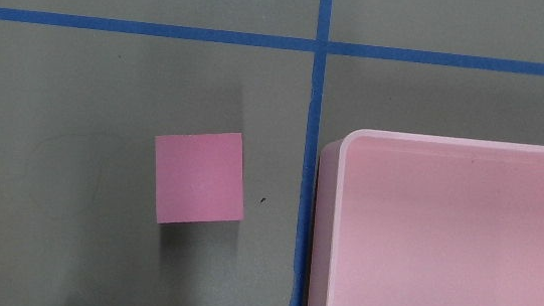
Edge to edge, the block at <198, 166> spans fifty-nine millimetres.
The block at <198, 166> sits three hundred twenty-one millimetres from the camera.
